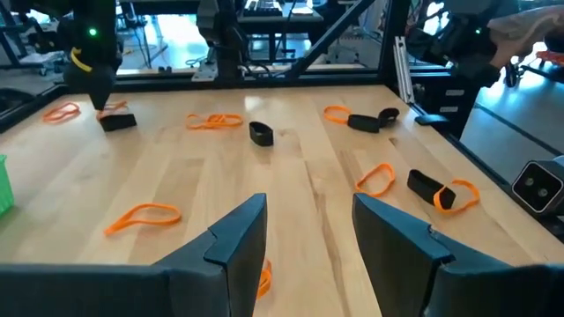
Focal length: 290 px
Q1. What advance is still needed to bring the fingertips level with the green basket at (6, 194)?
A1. That'd be 18.5 cm.

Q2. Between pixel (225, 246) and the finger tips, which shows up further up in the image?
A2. The finger tips are further up in the image.

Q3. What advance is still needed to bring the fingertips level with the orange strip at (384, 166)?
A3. That'd be 26.5 cm.

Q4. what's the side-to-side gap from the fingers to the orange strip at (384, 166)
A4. Looks like 12.5 cm to the right.

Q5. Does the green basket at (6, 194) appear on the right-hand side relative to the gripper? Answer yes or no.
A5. No

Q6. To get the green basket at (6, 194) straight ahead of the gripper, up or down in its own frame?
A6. It's down.

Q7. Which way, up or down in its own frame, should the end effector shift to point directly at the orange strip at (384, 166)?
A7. Go down.

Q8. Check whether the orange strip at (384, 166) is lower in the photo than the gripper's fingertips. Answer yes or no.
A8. No.

